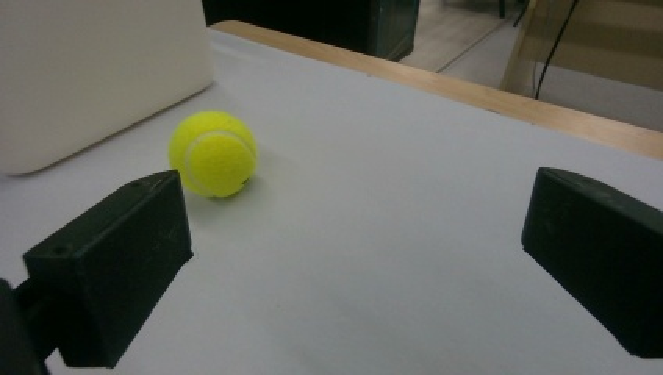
(1) Which would the camera see as farther away: the ball at [213, 153] or the spot at [21, 135]?
Solution: the spot at [21, 135]
(2) What's the depth of the spot at [566, 344] in this frame? In inches, please.
Solution: around 7.5 inches
(3) Let me know the depth of the spot at [499, 119]. In inches, please.
Solution: around 14.5 inches
